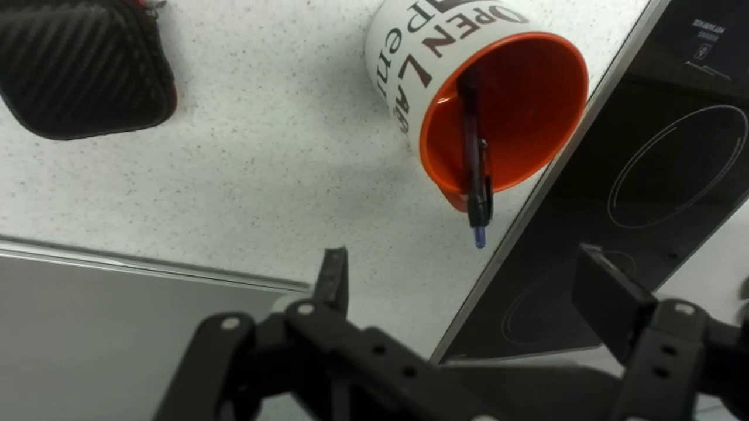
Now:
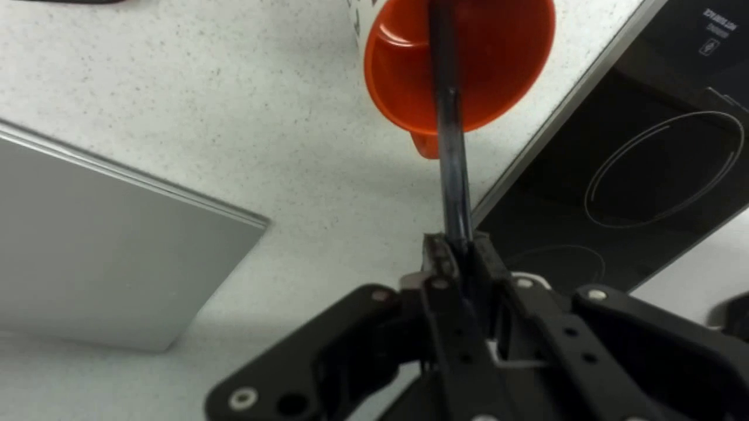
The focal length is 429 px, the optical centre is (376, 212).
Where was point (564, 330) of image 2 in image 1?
on the gripper
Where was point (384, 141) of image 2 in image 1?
[412, 191]
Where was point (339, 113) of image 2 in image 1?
[367, 175]
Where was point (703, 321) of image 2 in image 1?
[735, 296]
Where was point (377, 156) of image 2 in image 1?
[407, 206]
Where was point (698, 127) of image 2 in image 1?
[704, 122]
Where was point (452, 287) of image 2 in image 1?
on the gripper
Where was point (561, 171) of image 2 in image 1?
[582, 186]
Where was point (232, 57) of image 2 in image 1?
[264, 146]
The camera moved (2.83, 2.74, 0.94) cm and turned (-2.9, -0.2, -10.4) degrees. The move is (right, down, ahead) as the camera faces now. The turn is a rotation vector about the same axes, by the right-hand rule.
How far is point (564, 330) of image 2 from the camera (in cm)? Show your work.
Match in image 1: it moves with the camera, so can't triangulate
Depth ~ 9.9 cm
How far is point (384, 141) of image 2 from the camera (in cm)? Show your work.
Match in image 1: (412, 191)
Lens distortion: small
Corrected for the turn = (412, 191) rotated by (2.9, 0.2, 10.4) degrees = (419, 176)
Disparity in x = 419 - 384 = 35 px
Pixels from centre = 419 - 376 = 43 px
Depth = (focal length * move right - pixels from centre * move ahead) / disparity = (429 * 2.83 - 43 * 0.94) / 35 = (1214.07 - 40.42) / 35 = 1173.65 / 35 = 33.5 cm
